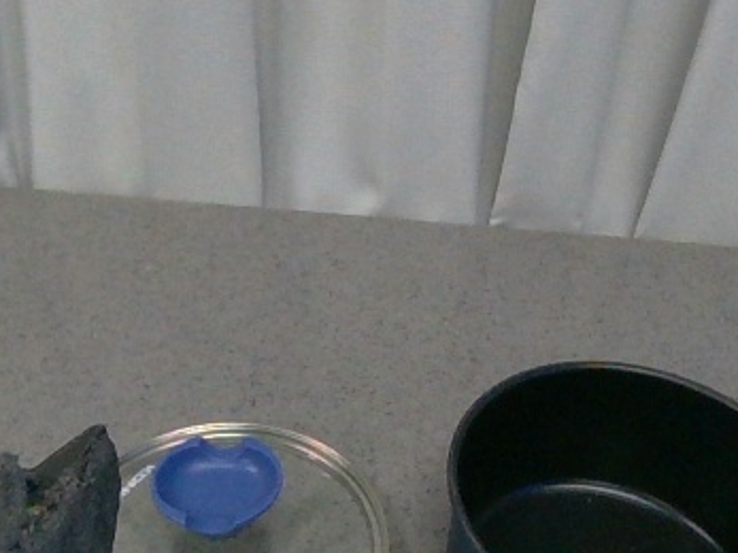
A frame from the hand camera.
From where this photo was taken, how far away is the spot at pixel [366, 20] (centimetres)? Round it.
66
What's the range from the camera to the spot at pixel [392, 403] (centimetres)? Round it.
53
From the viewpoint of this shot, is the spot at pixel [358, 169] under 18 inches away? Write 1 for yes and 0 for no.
0
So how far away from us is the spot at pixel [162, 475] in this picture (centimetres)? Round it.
39
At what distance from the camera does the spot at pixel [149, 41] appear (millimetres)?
674
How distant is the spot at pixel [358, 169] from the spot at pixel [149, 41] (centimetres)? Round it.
19
